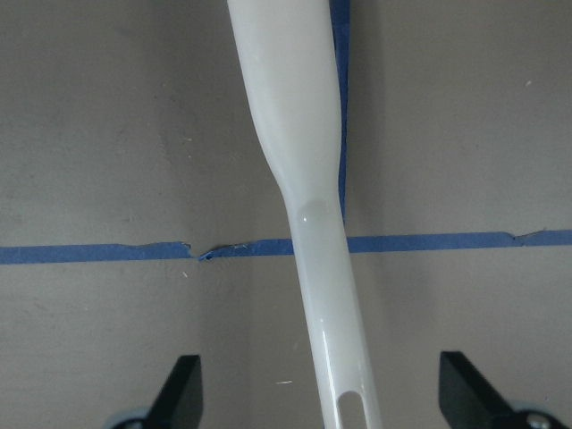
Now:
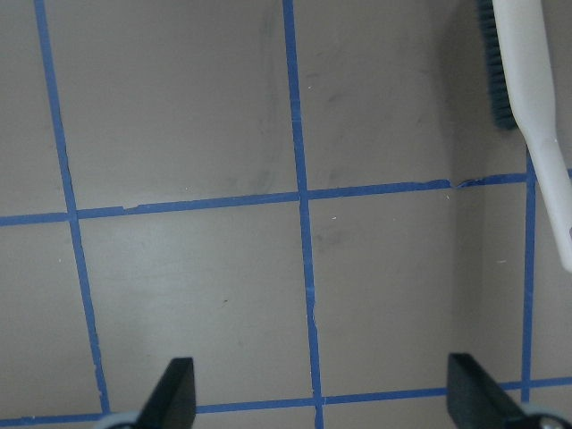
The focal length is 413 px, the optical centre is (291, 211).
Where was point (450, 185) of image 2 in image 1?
[187, 253]
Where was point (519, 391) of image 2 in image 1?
out of view
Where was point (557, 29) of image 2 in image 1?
out of view
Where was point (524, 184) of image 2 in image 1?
hidden
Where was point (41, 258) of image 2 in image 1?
out of view
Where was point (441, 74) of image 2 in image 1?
[156, 41]
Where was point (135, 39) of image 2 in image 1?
out of view
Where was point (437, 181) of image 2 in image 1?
[162, 246]
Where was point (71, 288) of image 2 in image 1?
out of view
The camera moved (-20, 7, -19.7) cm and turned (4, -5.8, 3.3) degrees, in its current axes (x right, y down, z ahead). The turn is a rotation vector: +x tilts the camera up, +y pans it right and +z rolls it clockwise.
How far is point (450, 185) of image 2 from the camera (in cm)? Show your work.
Same point in image 1: (187, 253)
Lens distortion: small
Without the rotation = (187, 253) rotated by (-4, 5.8, -3.3) degrees = (233, 286)
Parallax in x = 233 - 450 = -217 px
Pixels from centre = 233 - 291 = -58 px
Depth = (focal length × move right - pixels from centre × move ahead) / parallax = (413 × (-20) - (-58) × (-19.7)) / (-217) = (-8260 - 1142.6) / (-217) = -9402.6 / (-217) = 43.3 cm
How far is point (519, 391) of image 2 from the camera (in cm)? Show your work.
Same point in image 1: out of view, so can't triangulate
Estimated depth ≈ 47.7 cm
